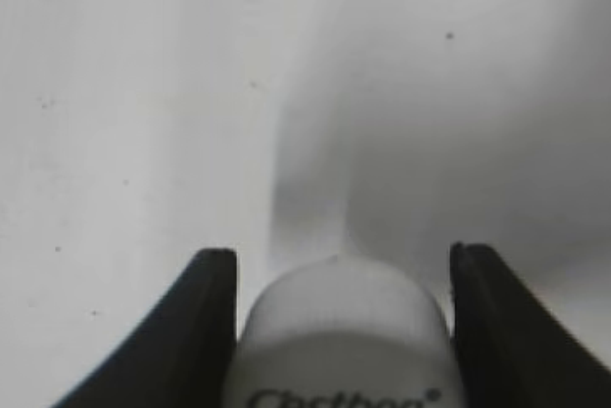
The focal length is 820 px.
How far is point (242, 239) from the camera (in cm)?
14.4
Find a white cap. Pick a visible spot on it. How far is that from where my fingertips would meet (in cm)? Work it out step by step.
Where the fingertips would meet: at (346, 314), depth ≈ 12.1 cm
White cap: at (343, 400), depth ≈ 9.8 cm
Forward = object depth - fingertip depth = 9.8 - 12.1 = -2.3 cm
Right of the fingertips ≈ 0.0 cm
Down from the fingertips ≈ 0.5 cm
Total distance = √(forward² + right² + down²) = √((-2.3)² + 0.0² + 0.5²) = 2.4 cm
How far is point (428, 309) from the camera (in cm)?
10.7
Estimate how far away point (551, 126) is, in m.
0.123
